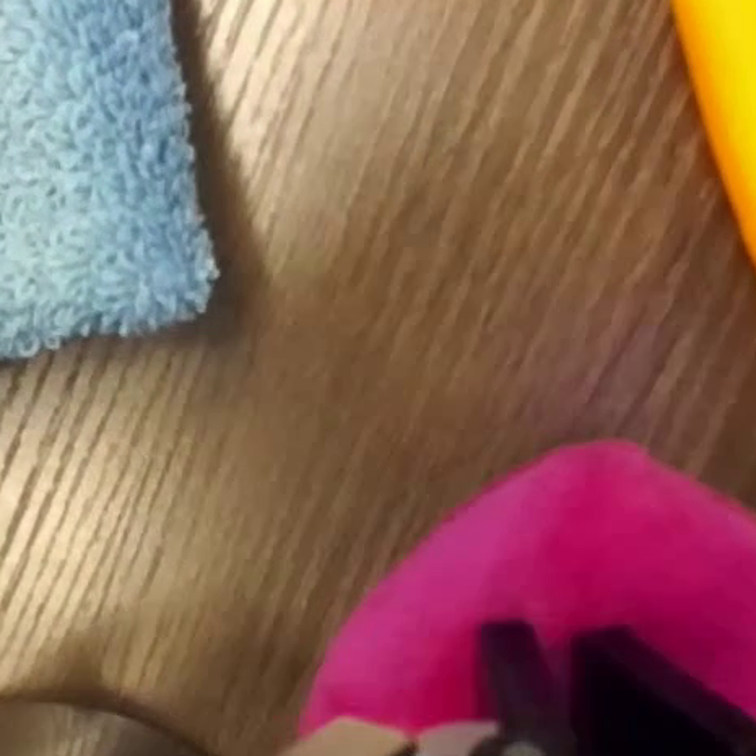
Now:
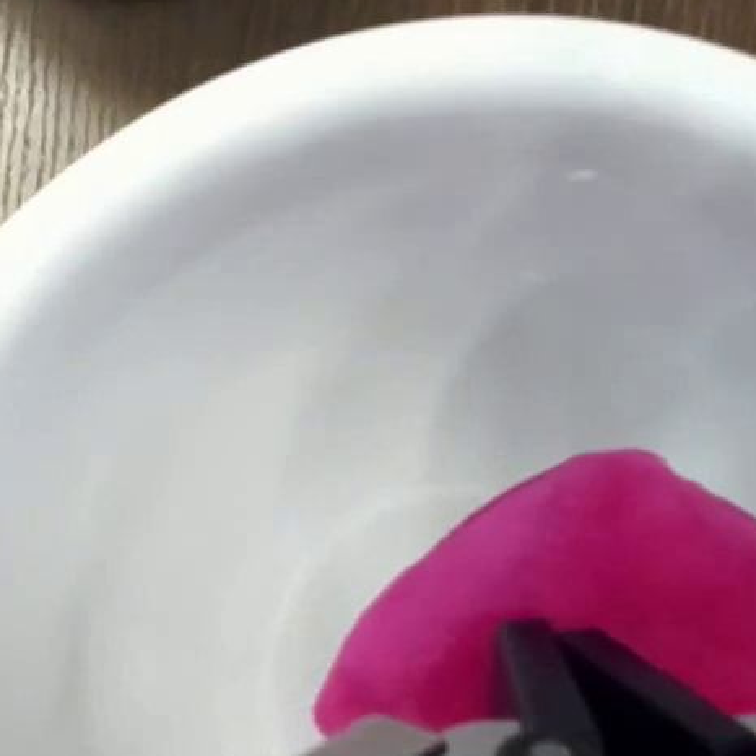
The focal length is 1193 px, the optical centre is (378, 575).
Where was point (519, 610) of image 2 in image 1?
moved
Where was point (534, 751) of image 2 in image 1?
on the gripper
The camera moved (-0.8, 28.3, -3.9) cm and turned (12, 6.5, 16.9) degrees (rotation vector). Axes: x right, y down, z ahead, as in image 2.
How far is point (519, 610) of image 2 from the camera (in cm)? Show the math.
In image 1: it moved, so can't triangulate
Depth ≈ 16.7 cm
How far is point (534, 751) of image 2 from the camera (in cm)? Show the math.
In image 1: it moves with the camera, so can't triangulate
Depth ≈ 11.9 cm
